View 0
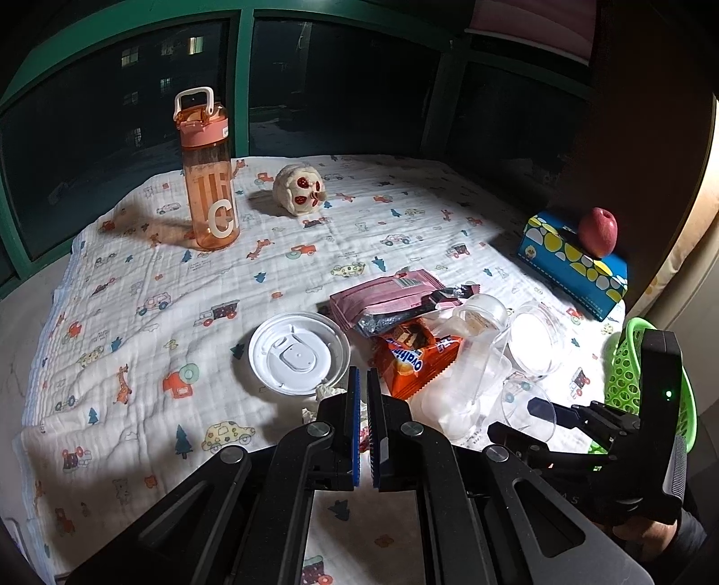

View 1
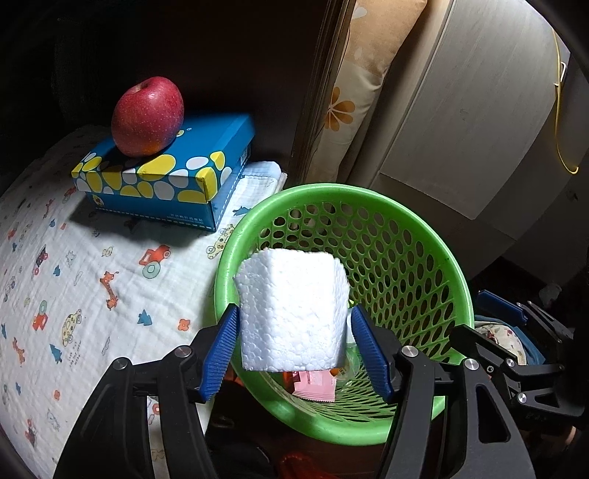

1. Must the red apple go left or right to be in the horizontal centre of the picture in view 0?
Left
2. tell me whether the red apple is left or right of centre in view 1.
Left
